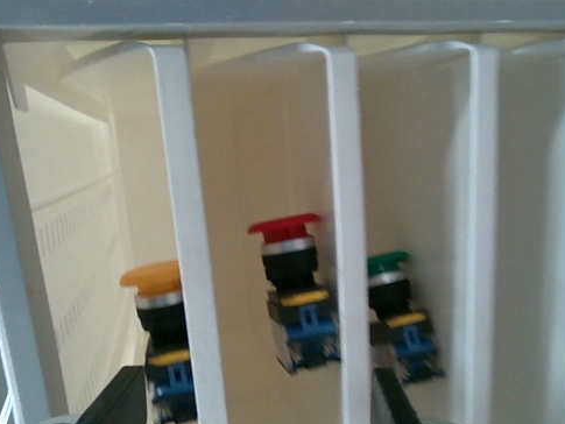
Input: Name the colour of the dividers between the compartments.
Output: The dividers are white or off-white.
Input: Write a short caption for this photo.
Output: Three push buttons in a divided bin
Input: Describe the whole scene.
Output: A pale plastic container is split into compartments by upright dividers. Three mushroom-shaped push buttons, with orange, red and green caps, sit in separate compartments, each with a black, yellow and blue body. Dark gripper fingers show at the bottom edge of the view.
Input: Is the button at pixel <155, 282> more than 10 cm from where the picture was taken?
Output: Yep.
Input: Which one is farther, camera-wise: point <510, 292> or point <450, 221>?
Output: Point <510, 292>.
